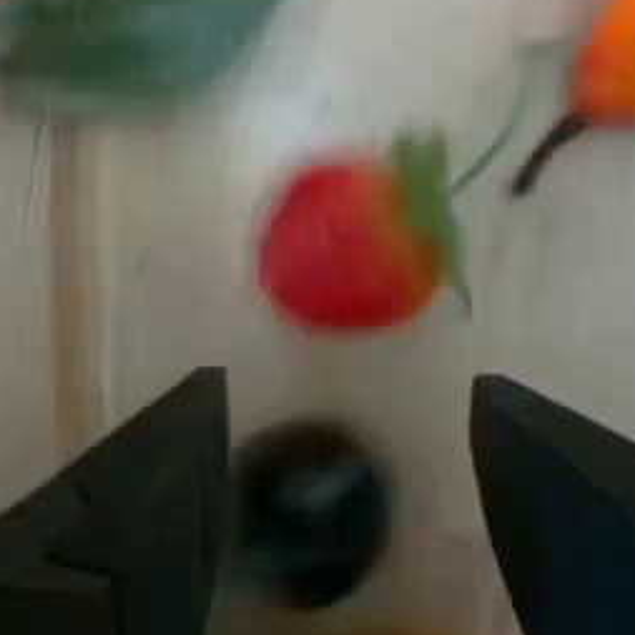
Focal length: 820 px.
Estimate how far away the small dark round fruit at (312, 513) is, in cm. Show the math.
Physical span ≈ 2.9 cm
Opposite edges: (312, 420), (312, 608)
Span in the image = 608 - 420 = 188 px
Depth = focal length · physical span / span in the image = 820 · 2.9 / 188 = 12.6 cm
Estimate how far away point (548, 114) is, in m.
0.126
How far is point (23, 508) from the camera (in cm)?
6.9
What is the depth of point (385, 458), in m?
0.127
